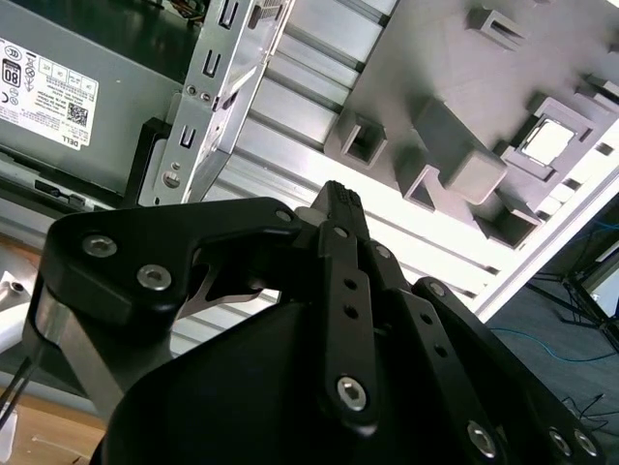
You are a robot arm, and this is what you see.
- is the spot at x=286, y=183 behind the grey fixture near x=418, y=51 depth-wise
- Yes.
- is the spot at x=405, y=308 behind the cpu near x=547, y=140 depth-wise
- No.
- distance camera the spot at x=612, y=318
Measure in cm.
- 111 centimetres.
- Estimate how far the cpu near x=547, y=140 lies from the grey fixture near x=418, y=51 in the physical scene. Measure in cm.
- 14 centimetres.
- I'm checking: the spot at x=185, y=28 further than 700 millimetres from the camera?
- No.
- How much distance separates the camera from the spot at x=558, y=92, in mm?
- 322 millimetres.
